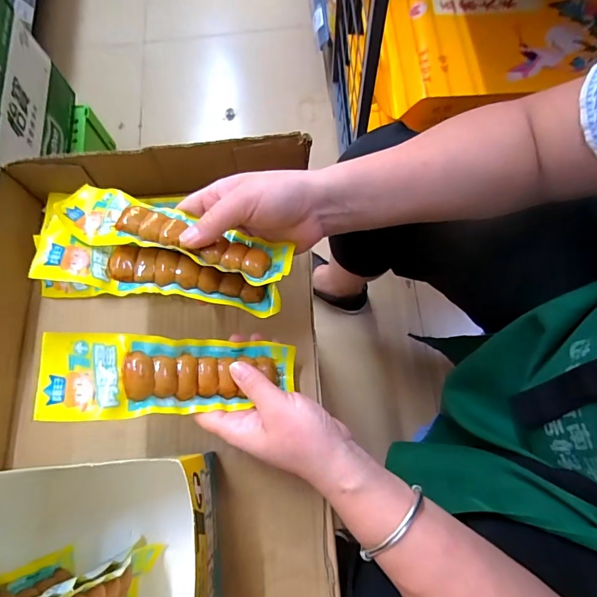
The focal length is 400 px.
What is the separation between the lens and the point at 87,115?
0.91 meters

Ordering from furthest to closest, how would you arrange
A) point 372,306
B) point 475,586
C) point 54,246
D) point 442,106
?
point 372,306, point 442,106, point 54,246, point 475,586

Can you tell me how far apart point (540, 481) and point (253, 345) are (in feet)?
0.96

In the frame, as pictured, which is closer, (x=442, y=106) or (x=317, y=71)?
(x=442, y=106)

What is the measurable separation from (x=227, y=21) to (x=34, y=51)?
0.57 meters

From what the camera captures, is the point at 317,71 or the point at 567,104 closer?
the point at 567,104

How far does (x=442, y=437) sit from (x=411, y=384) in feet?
0.60

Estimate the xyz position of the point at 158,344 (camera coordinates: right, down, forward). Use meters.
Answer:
(-0.102, 0.033, 0.291)

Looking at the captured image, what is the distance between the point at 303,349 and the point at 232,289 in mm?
91

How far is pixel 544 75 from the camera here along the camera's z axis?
0.55 metres

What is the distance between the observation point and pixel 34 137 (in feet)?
2.39

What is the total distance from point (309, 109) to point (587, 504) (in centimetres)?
98.7

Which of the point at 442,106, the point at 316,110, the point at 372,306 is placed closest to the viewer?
the point at 442,106

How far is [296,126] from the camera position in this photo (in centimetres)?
106.6

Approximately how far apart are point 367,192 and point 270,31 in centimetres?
106.5

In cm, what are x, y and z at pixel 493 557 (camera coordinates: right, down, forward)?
(13.0, 17.2, 26.6)

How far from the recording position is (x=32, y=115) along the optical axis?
2.421ft

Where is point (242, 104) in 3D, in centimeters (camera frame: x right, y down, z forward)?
(-14.6, -50.4, 103.8)

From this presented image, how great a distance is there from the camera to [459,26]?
58.5 cm

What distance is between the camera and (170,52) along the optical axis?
1144 millimetres

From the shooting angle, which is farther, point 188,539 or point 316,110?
point 316,110

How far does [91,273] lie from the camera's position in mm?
276

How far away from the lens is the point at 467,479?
0.41 meters
